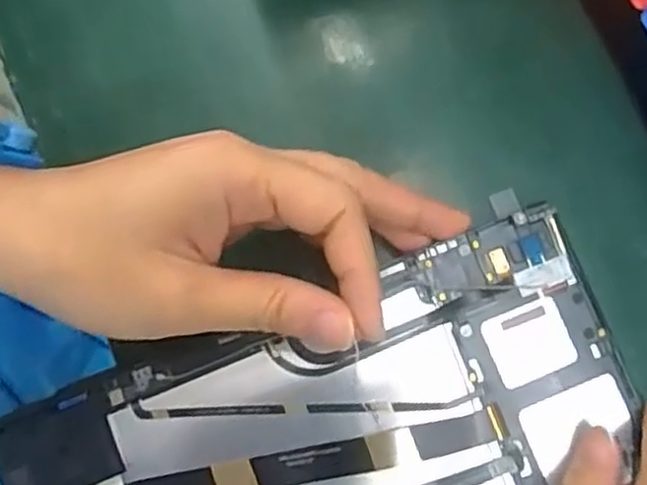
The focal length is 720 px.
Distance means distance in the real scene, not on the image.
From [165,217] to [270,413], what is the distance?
0.10 meters

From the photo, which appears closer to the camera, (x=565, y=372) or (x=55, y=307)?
(x=55, y=307)

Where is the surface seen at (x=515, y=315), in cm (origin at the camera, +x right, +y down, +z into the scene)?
(7.9, 3.0, 28.6)

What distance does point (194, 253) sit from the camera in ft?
0.81

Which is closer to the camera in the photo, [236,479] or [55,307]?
[55,307]

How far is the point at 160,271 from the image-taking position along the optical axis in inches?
9.44

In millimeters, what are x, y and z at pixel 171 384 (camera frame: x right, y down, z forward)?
(-59, 57, 299)

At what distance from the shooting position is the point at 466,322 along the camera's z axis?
0.29 meters

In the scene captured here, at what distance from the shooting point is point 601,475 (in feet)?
0.82

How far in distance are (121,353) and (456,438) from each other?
137mm

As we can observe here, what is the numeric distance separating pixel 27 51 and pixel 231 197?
17.3 cm

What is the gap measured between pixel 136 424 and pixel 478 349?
13.9 centimetres

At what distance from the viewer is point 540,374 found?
28.1 cm

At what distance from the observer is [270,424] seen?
0.29m

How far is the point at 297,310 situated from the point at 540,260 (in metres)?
0.11

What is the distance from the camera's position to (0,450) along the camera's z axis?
0.30 m

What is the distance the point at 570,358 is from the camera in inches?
11.05

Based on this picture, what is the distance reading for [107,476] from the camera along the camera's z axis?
11.62 inches

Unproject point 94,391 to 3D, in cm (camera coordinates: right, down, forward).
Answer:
(-8.9, 5.9, 30.2)

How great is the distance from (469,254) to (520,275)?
2.2 cm
